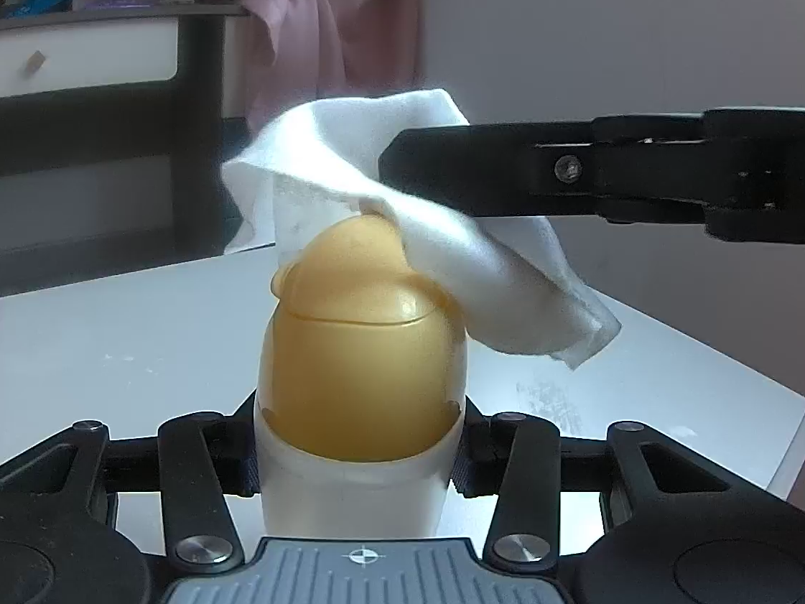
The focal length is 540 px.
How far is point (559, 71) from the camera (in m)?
0.831
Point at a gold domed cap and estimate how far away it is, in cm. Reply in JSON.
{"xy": [354, 276], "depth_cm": 10.1}
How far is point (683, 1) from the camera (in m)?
0.613
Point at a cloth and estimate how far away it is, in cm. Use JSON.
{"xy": [306, 173], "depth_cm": 11.2}
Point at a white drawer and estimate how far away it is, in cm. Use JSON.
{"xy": [11, 63], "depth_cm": 77.0}
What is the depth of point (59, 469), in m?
0.078
